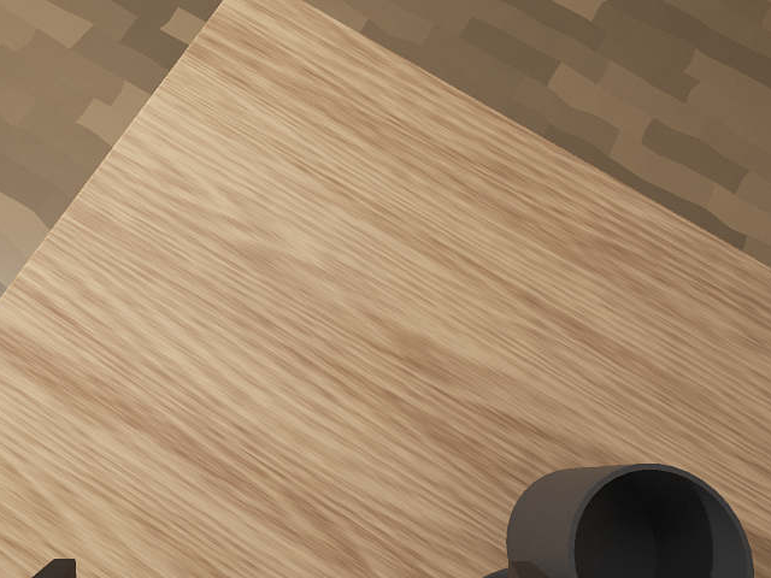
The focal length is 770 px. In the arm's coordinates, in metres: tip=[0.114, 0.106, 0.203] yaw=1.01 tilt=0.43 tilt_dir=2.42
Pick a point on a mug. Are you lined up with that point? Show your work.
Mug: pixel (627, 525)
Going straight down, the gripper lands at: (253, 520)
Error right in the picture ≈ 0.216 m
Error up in the picture ≈ -0.003 m
Picture right, in the arm's axes = (cos(yaw), sin(yaw)) = (cos(1.01), sin(1.01)) = (0.532, 0.847)
Picture up, in the arm's axes = (-sin(yaw), cos(yaw)) = (-0.847, 0.532)
Move = error right × picture right + error up × picture up = 0.216 × (0.532, 0.847) + (-0.003) × (-0.847, 0.532) = (0.117, 0.181) m
New position = tip + move = (0.114, 0.106) + (0.117, 0.181) = (0.231, 0.287) m
Length of the move = √(0.117² + 0.181²) = 0.216 m
Lined up (within 0.02 m)? 0.216 ≥ 0.02, so no
